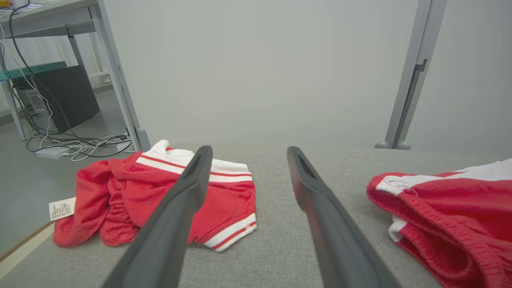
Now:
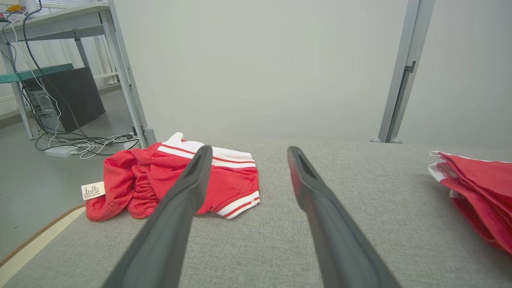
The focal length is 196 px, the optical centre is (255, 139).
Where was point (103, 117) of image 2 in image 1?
[98, 117]
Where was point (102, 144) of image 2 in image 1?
[95, 145]
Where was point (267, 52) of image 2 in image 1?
[267, 49]
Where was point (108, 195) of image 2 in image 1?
[76, 217]
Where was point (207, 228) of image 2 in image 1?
[191, 262]
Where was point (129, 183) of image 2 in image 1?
[102, 202]
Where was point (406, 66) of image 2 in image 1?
[416, 65]
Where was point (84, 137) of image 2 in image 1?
[76, 138]
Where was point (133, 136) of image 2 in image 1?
[127, 136]
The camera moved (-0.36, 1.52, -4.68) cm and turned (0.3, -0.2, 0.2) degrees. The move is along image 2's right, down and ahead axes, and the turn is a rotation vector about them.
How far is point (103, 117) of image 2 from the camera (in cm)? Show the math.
In image 1: (98, 117)
Lens distortion: small
With the camera's turn undone = (98, 117) rotated by (-0.3, 0.2, -0.2) degrees = (99, 119)
Disparity in x = 99 - 103 = -4 px, too small to triangulate
Depth by eye ≈ 175.5 cm
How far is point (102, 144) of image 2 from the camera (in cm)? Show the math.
In image 1: (95, 145)
Lens distortion: small
With the camera's turn undone = (95, 145) rotated by (-0.3, 0.2, -0.2) degrees = (96, 147)
Disparity in x = 96 - 102 = -6 px, too small to triangulate
Depth by eye ≈ 126.0 cm
